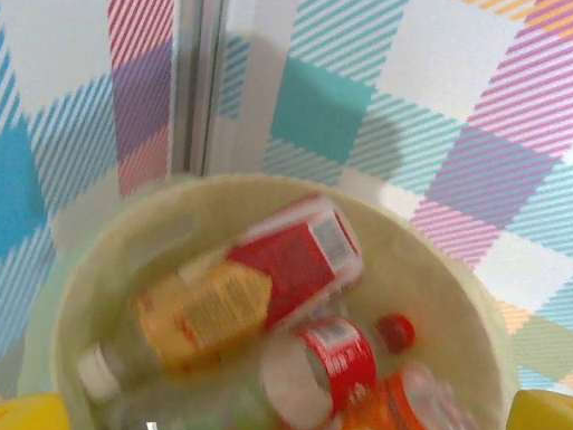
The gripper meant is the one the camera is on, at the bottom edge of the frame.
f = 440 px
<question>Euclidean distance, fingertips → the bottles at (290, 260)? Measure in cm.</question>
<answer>17.1</answer>
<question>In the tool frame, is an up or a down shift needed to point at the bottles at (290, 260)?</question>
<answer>down</answer>
